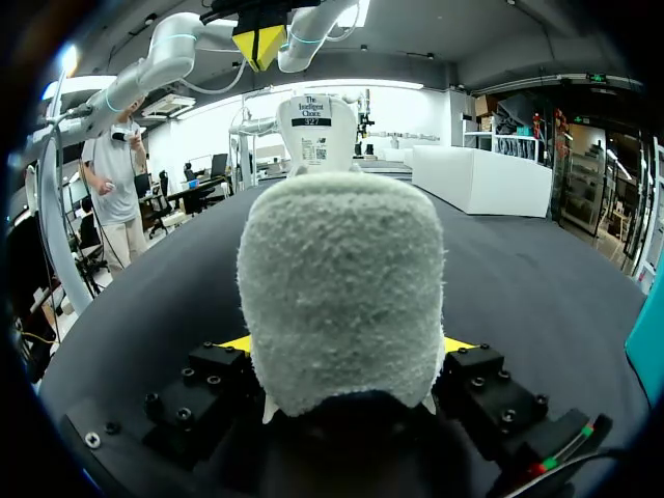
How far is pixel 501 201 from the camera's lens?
39.2cm

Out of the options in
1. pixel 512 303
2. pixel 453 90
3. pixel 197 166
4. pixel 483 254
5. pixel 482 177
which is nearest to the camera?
pixel 512 303

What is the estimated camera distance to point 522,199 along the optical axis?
39.0 cm

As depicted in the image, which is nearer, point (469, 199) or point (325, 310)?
point (325, 310)

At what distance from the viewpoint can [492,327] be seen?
0.462 ft

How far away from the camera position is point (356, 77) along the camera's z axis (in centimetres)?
348.1

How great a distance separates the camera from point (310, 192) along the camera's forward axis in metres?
0.05

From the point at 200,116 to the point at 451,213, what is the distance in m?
5.78

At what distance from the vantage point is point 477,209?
401mm

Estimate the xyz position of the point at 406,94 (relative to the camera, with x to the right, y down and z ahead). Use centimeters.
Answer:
(128.2, -351.9, 370.6)

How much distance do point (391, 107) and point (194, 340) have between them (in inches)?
199.06

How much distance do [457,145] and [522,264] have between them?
16.595 feet

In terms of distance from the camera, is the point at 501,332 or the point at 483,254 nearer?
the point at 501,332

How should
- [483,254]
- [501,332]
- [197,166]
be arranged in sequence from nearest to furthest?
[501,332] → [483,254] → [197,166]

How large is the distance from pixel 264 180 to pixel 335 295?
1.32 metres

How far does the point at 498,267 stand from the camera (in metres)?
0.22

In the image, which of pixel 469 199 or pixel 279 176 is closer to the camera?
pixel 469 199

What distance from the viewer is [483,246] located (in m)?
0.27

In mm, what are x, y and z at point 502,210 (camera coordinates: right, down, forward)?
(358, -105, 403)

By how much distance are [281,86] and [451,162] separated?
4.92 m

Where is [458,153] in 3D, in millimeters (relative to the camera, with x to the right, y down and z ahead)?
(243, -226, 398)

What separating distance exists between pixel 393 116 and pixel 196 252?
4.86 metres

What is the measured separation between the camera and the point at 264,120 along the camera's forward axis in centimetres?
149.5
